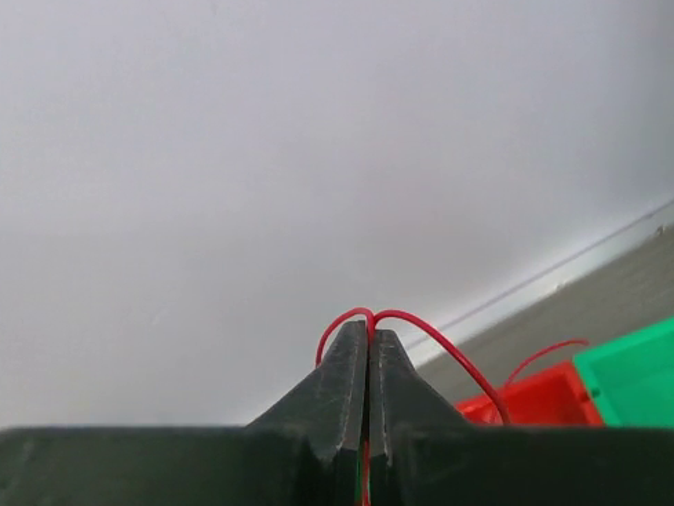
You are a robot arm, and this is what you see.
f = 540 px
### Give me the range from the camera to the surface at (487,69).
About 394 mm.

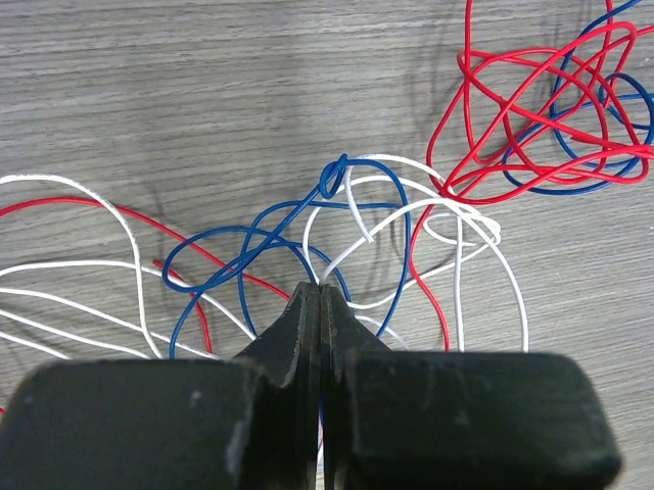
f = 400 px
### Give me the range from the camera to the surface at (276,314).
About 177 mm.

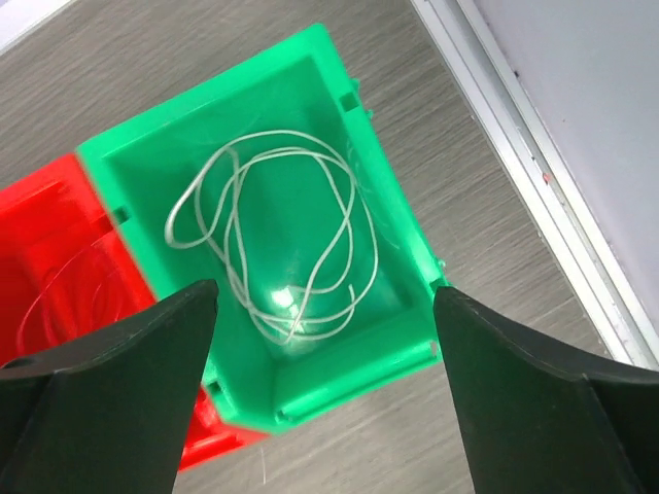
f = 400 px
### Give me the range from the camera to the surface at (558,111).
About 255 mm.

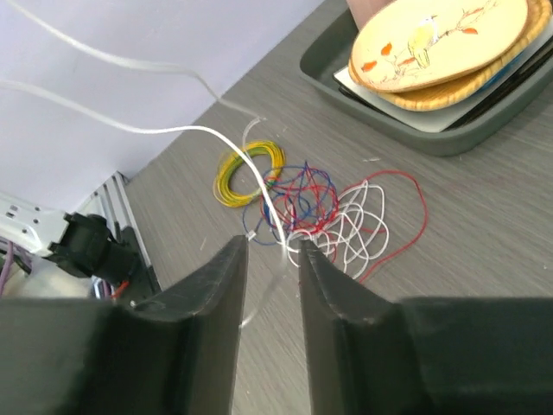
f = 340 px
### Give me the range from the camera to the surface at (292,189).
About 517 mm.

